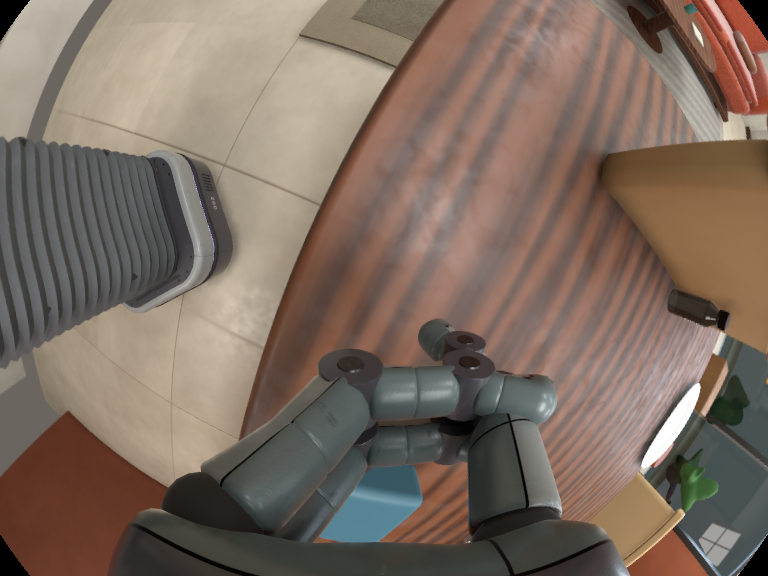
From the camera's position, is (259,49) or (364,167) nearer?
(364,167)

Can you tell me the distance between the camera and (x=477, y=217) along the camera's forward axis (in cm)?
22.1

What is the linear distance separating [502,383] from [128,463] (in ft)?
8.745

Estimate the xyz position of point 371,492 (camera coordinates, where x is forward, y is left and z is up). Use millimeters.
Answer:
(159, 9, -146)

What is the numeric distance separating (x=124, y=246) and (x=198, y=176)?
0.384 meters

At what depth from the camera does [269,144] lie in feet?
2.729

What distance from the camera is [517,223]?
22.5 centimetres

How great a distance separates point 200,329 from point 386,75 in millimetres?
1247

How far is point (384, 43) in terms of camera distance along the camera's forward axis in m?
0.743

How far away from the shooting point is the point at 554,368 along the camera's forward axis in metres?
0.270

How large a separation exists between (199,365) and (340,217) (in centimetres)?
119.8

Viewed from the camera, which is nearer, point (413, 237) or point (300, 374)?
point (413, 237)

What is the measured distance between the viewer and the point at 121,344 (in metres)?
0.952

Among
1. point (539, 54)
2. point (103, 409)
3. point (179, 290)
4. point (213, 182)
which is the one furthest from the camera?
point (103, 409)

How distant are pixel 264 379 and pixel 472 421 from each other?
0.224 metres

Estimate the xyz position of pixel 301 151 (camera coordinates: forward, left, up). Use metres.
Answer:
(0.851, 0.288, 0.477)

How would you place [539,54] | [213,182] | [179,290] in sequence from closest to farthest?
[539,54] < [179,290] < [213,182]

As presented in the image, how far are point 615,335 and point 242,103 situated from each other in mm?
1239

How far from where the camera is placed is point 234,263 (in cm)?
92.4

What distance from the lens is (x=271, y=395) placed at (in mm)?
247

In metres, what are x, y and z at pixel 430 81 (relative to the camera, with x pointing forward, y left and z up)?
(0.188, -0.040, 0.178)

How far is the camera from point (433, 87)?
0.623 feet

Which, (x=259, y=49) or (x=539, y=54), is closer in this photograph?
(x=539, y=54)
